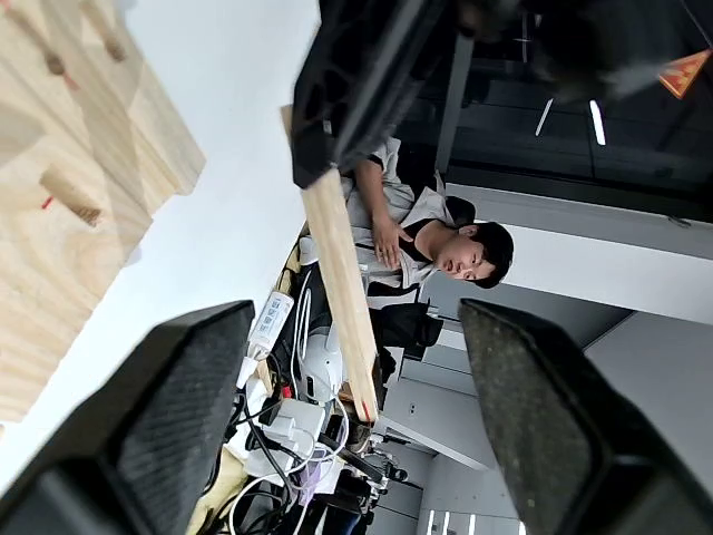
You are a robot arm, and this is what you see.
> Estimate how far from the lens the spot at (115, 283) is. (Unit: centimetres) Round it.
24 centimetres.
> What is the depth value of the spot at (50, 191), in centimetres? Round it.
17 centimetres.
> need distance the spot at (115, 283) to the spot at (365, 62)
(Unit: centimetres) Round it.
23 centimetres.
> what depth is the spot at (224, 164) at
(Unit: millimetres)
332 millimetres.
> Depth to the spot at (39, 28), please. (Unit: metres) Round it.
0.15 metres.
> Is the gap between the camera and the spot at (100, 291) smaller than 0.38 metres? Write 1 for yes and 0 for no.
1
